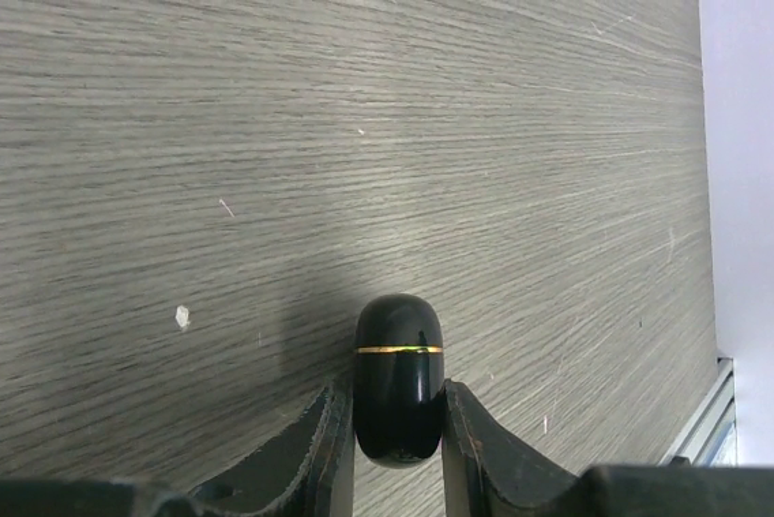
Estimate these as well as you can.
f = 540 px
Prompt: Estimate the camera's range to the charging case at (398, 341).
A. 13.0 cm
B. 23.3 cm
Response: A

